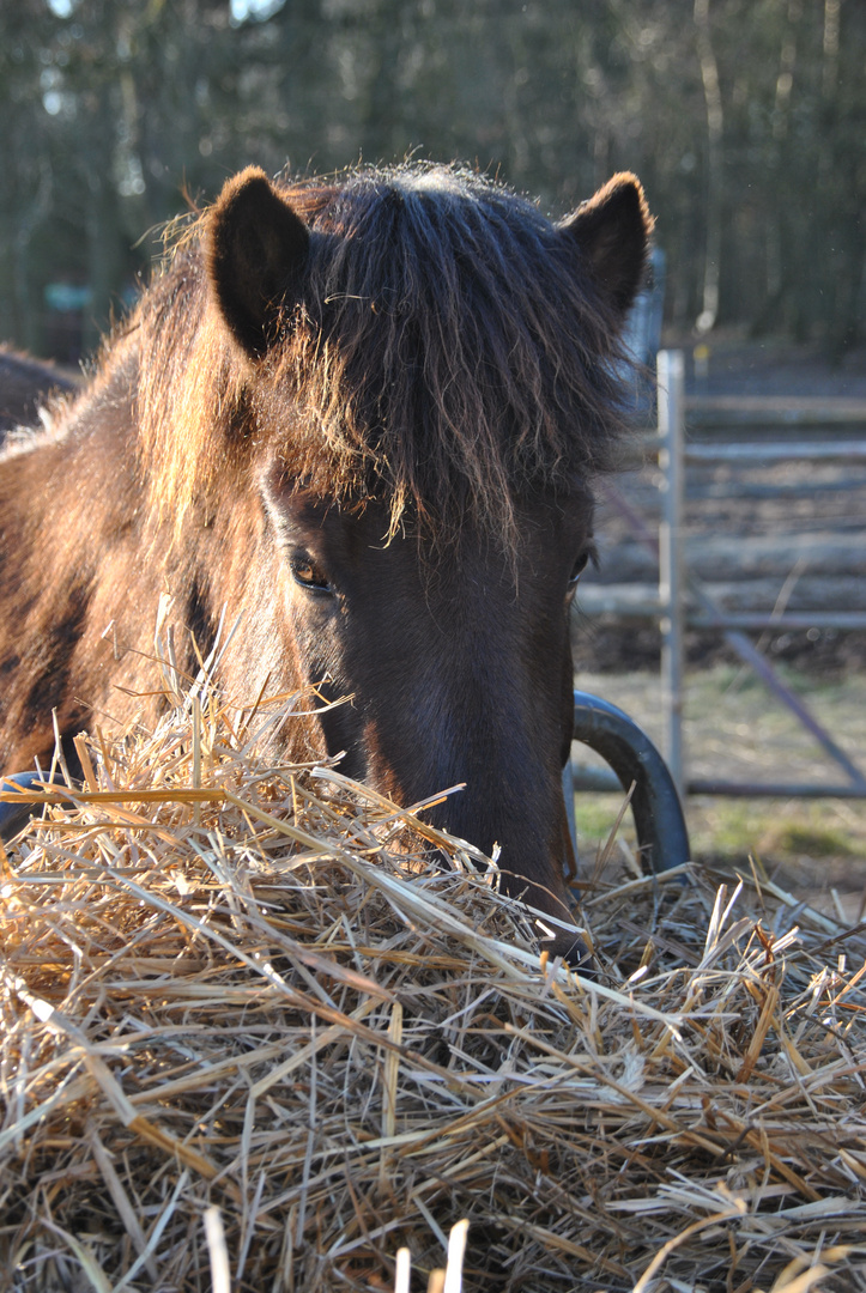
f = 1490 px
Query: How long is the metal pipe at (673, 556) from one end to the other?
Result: 105 cm.
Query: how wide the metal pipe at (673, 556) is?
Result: 5 cm.
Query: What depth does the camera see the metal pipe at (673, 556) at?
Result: 352 cm.
